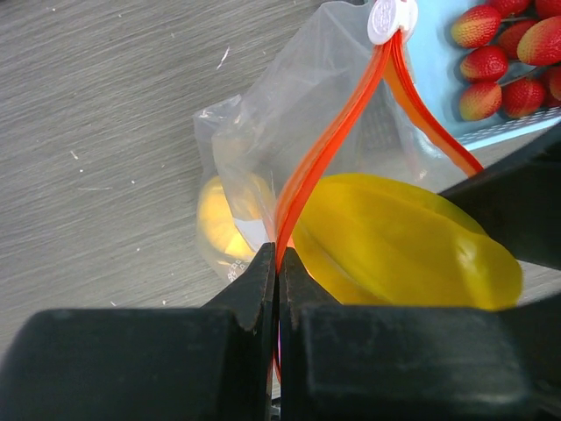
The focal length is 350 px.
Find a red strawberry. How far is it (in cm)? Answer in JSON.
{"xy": [538, 48], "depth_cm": 29.1}
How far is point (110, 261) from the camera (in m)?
0.374
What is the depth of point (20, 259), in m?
0.372
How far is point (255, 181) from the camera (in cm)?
35.2
